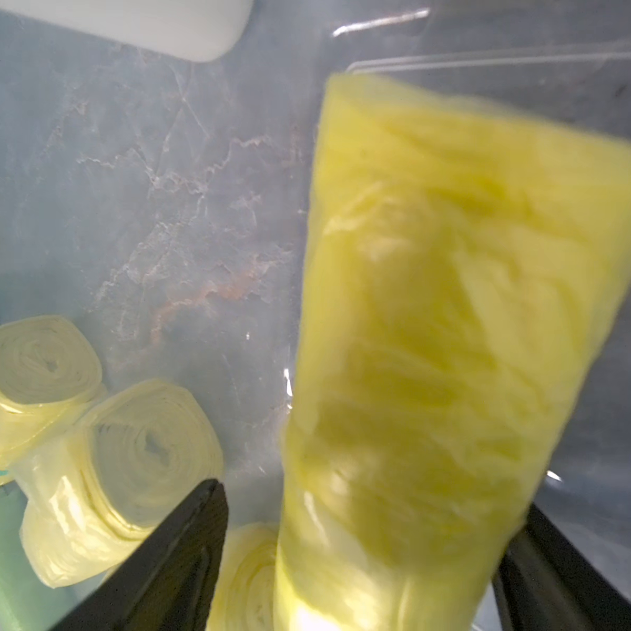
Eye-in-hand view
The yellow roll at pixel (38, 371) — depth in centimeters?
18.1 cm.
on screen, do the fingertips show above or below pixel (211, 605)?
Above.
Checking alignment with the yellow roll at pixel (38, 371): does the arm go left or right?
Left.
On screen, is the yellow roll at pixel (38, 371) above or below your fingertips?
Above.
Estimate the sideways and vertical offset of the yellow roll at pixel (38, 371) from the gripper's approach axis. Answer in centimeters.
Left: 16.2 cm and down: 2.1 cm.
